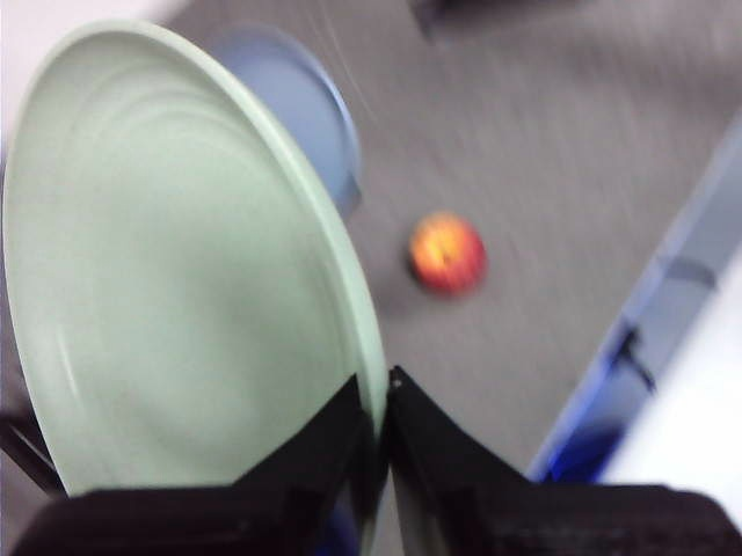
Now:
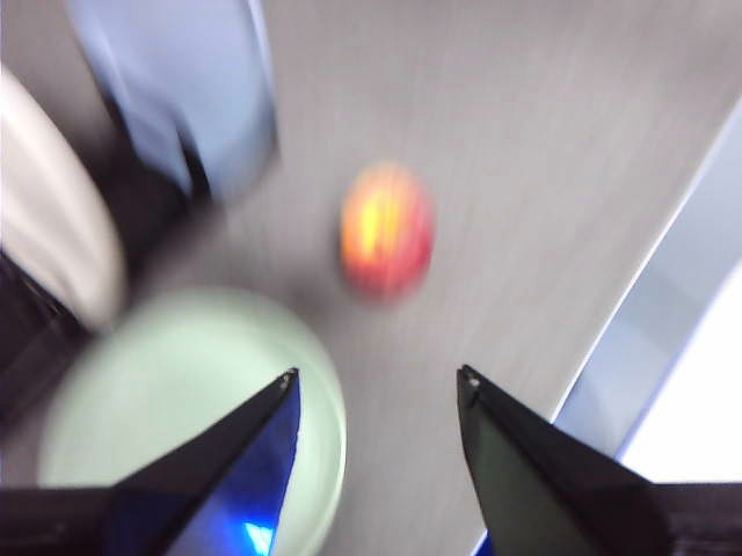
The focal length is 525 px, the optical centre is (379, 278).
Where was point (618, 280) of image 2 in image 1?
[646, 270]
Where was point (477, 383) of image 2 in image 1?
on the gripper
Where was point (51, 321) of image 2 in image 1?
hidden
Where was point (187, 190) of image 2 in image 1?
hidden
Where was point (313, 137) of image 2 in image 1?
[382, 175]
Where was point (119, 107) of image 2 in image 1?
hidden
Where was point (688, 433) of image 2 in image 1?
[711, 391]
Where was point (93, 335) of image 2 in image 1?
hidden
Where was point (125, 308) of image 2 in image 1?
hidden
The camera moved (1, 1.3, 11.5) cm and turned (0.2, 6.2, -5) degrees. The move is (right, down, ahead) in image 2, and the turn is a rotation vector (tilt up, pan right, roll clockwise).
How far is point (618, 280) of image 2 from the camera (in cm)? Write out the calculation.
Same point in image 1: (646, 270)
Lens distortion: small
Without the rotation = (646, 270) rotated by (-0.2, -6.2, 5) degrees = (578, 292)
Disparity in x = 578 − 618 = -40 px
Pixels from centre = 578 − 379 = 199 px
Depth = (focal length × move right − pixels from centre × move ahead) / disparity = (525 × 1 − 199 × 11.5) / (-40) = (525 − 2288.5) / (-40) = -1763.5 / (-40) = 44.1 cm
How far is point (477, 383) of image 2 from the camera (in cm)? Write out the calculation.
Same point in image 1: it moves with the camera, so can't triangulate
Depth by eye ≈ 11.8 cm
